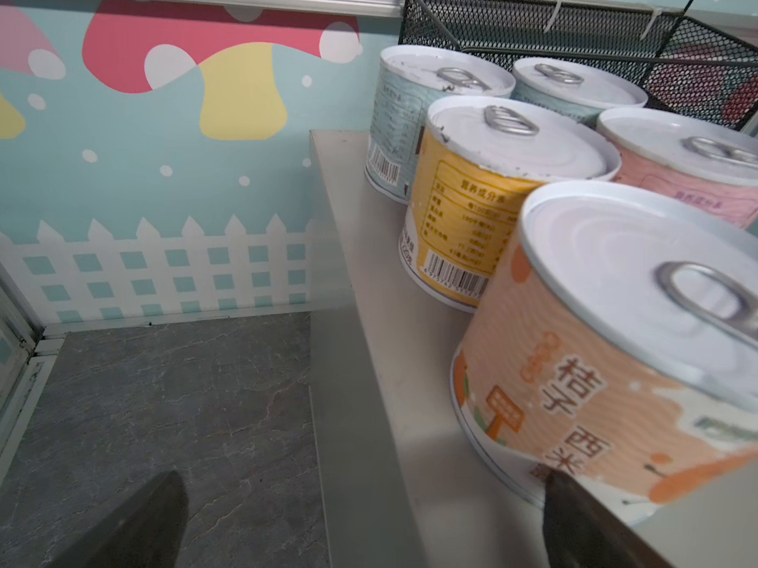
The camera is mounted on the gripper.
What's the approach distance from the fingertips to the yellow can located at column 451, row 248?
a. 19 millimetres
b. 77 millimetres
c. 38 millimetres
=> b
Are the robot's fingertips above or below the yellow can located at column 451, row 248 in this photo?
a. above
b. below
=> b
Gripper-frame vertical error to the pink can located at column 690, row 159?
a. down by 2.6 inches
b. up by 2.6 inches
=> b
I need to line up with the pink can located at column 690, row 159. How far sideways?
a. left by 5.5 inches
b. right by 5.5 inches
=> b
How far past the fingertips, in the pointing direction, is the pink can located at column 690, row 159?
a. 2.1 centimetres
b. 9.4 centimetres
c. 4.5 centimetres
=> b
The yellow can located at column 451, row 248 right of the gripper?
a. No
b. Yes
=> b
